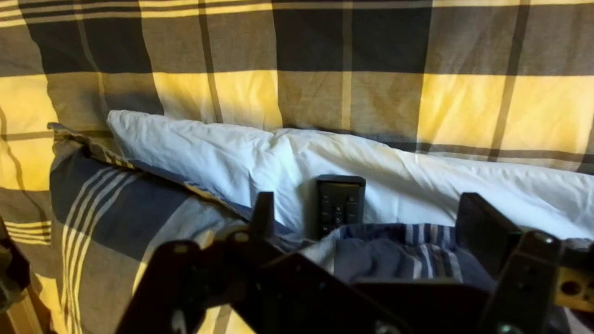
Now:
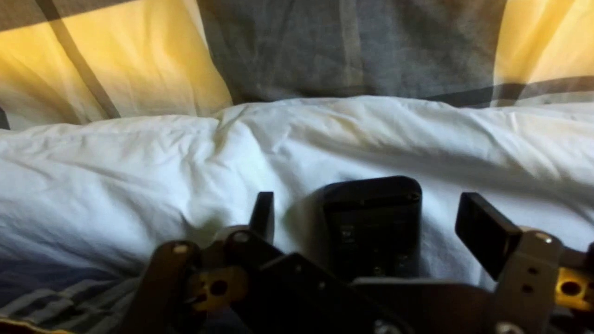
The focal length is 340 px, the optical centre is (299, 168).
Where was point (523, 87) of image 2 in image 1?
[431, 145]
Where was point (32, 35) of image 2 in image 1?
[197, 77]
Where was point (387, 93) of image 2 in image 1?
[361, 136]
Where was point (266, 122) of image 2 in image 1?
[297, 138]
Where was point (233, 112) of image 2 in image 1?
[282, 131]
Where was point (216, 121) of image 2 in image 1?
[272, 134]
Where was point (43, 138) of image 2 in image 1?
[190, 126]
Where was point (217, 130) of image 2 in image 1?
[272, 138]
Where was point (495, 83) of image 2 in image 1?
[418, 141]
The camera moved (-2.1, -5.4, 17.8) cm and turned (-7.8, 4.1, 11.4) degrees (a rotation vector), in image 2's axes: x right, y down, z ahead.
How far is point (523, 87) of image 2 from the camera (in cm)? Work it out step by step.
Same point in image 1: (431, 145)
Lens distortion: small
Corrected for the turn = (431, 145) rotated by (7.8, -4.1, -11.4) degrees = (395, 76)
Disparity in x = 395 - 523 = -128 px
Pixels from centre = 395 - 299 = 96 px
Depth = (focal length × move right - pixels from centre × move ahead) / disparity = (340 × (-2.1) - 96 × 17.8) / (-128) = (-714 - 1708.8) / (-128) = -2422.8 / (-128) = 18.9 cm
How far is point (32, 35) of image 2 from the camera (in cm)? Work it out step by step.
Same point in image 1: (197, 77)
Lens distortion: small
Corrected for the turn = (197, 77) rotated by (7.8, -4.1, -11.4) degrees = (143, 49)
Disparity in x = 143 - 32 = 111 px
Pixels from centre = 143 - 299 = -156 px
Depth = (focal length × move right - pixels from centre × move ahead) / disparity = (340 × (-2.1) - (-156) × 17.8) / 111 = (-714 - (-2776.8)) / 111 = 2062.8 / 111 = 18.6 cm
